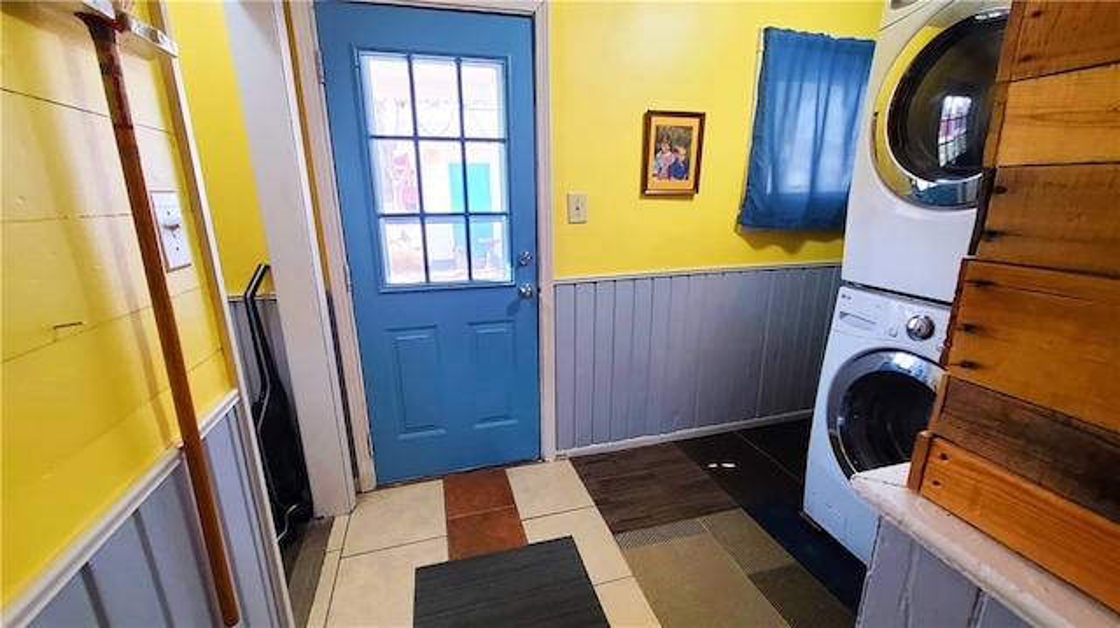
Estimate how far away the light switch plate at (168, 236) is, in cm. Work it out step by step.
Edges: (163, 191), (180, 269)
True size: about 14.9 cm
Size in the image = sqrt((180 - 163)^2 + (269 - 191)^2) = 80 px
Focal length: about 450 px
Depth = focal length * true size / size in the image = 450 * 14.9 / 80 = 83.8 cm
